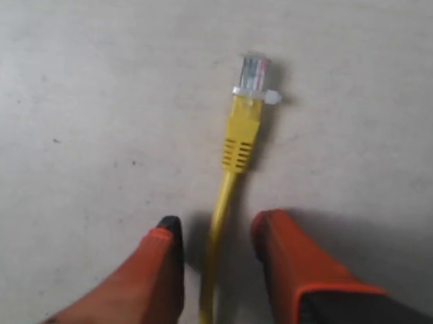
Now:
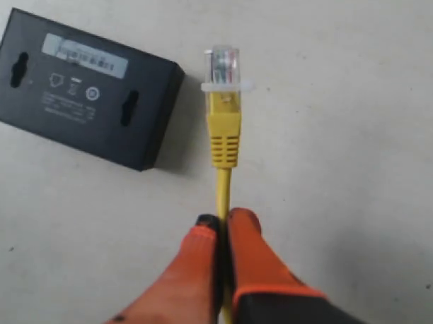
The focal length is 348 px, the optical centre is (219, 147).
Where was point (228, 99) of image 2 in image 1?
moved
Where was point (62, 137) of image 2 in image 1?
out of view
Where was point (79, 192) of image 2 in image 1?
out of view
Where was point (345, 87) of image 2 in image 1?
out of view
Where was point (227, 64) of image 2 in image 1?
moved
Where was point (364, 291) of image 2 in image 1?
out of view
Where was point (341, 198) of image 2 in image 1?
out of view
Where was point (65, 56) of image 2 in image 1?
out of view
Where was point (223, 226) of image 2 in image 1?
on the gripper
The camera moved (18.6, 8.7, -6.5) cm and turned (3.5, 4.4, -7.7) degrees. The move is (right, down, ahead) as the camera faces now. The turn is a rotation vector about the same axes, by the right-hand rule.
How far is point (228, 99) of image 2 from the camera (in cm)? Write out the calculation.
Same point in image 1: it moved, so can't triangulate
Depth ≈ 10.6 cm
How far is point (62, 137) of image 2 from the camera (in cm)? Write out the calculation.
Same point in image 1: out of view, so can't triangulate
Depth ≈ 16.1 cm
